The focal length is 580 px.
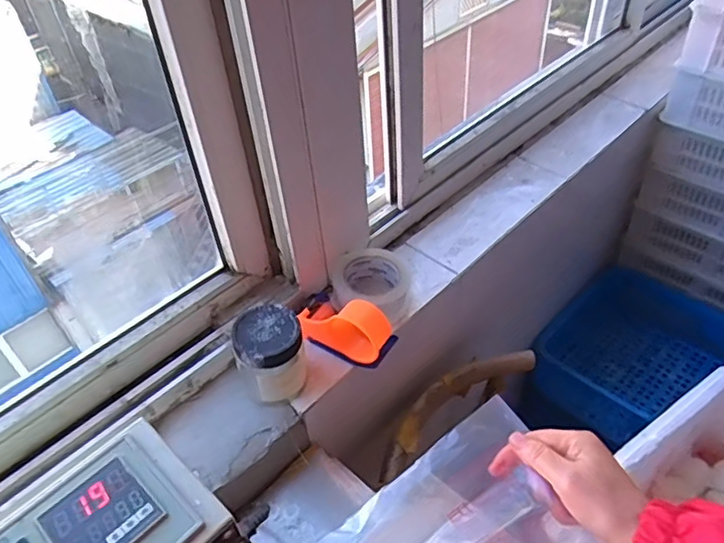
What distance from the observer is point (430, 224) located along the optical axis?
3.285 ft

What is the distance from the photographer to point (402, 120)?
2.801 feet

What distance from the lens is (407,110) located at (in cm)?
84.7

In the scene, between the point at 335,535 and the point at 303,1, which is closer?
the point at 335,535

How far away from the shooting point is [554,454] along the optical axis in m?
0.453

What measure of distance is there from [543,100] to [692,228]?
1.679 feet

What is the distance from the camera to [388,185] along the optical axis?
955 mm

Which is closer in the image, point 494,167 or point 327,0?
point 327,0

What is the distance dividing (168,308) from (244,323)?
12.3cm

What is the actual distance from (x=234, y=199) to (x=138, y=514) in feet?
1.366

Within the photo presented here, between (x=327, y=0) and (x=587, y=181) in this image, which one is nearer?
(x=327, y=0)

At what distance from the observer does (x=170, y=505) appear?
442 mm

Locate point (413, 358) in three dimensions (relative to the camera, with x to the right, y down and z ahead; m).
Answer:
(0.098, 0.164, 1.096)

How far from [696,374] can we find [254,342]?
124.2cm

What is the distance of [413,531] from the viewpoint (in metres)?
0.535

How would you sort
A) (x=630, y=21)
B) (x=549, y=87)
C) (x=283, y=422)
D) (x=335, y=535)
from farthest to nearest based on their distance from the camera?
(x=630, y=21)
(x=549, y=87)
(x=283, y=422)
(x=335, y=535)

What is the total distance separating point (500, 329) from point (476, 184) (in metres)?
0.604

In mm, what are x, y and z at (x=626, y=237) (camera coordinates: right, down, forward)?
(687, -89, 1499)

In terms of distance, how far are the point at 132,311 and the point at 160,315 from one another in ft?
0.127

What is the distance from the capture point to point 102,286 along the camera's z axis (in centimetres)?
68.6

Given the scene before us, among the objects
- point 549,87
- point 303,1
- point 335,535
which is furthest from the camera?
point 549,87

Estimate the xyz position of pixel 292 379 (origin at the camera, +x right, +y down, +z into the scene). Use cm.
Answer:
(-9.1, 14.1, 75.2)

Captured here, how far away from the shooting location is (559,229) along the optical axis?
1514 mm
